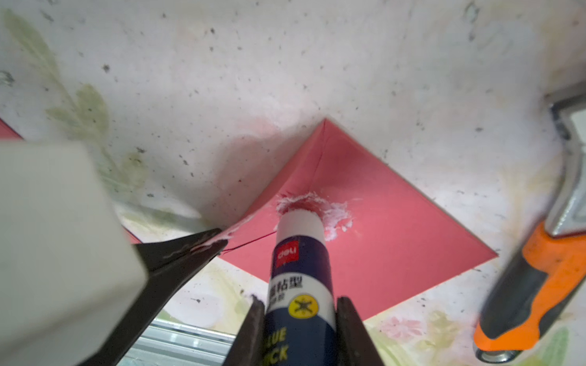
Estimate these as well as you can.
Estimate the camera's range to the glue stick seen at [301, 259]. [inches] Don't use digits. Four inches.
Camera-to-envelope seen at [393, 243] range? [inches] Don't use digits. Five inches.
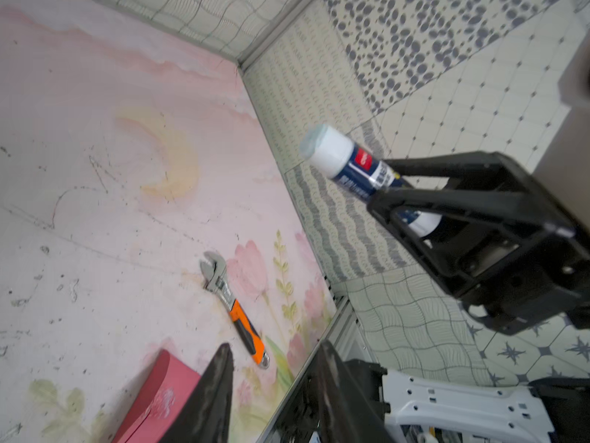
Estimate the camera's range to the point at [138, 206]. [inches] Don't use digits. Thirteen inches.
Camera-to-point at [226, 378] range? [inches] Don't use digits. Three inches.
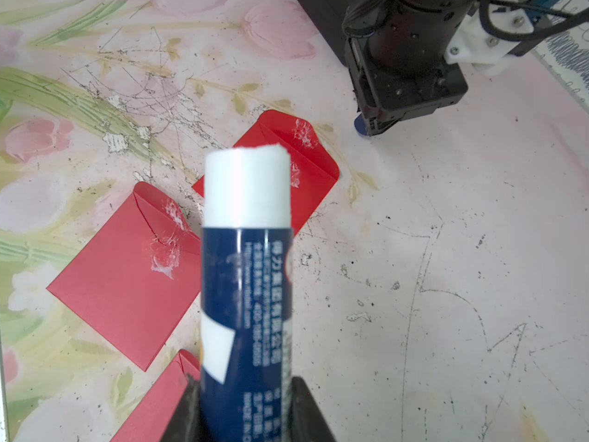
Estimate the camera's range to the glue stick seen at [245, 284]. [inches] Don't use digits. Three inches.
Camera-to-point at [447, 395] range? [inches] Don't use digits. Eleven inches.
